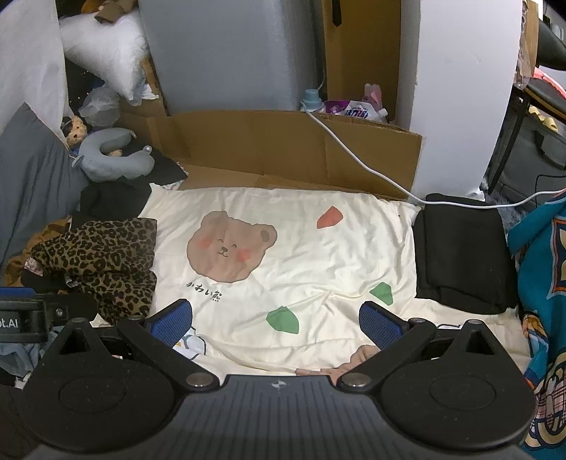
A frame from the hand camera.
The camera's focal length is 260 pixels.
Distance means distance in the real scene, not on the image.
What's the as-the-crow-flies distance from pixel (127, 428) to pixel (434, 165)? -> 71.7 cm
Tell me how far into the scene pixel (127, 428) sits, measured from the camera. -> 3.3 cm
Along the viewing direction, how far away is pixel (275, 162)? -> 78.6 cm
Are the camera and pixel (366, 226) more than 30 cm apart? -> yes
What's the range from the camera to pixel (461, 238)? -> 52.5 cm
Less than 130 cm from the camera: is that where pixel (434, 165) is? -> yes
